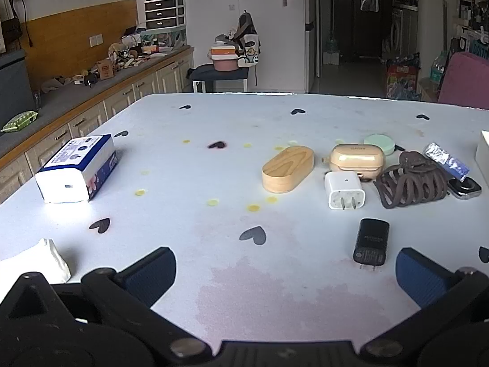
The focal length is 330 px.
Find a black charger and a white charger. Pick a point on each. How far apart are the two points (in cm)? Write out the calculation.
Black charger: at (371, 241), depth ≈ 30.3 cm
White charger: at (344, 189), depth ≈ 37.2 cm
Gap in the image plane ≈ 4.9 cm
Depth gap = 37.2 - 30.3 = 6.9 cm
Straight-line distance = √(gap in the image plane² + depth gap²) = √(4.9² + 6.9²) = 8.5 cm
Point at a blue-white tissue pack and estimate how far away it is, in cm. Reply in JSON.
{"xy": [76, 167], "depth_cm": 37.4}
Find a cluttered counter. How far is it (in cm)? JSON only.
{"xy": [76, 96], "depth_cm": 164.5}
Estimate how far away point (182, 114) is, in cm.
66.4
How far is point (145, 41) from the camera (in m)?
2.68
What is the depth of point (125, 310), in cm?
7.0
